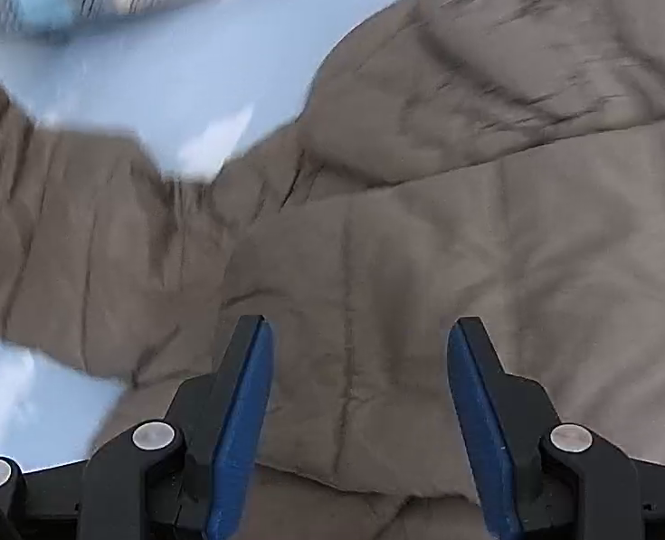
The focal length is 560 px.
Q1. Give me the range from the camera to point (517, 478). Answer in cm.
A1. 7.3 centimeters

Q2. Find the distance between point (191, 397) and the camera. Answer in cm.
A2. 9.2 centimeters

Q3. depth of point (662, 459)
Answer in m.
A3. 0.156 meters

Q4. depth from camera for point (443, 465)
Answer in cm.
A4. 20.3 centimeters

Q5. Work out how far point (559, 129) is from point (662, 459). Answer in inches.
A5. 6.3 inches

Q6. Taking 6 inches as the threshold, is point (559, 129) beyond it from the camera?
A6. yes

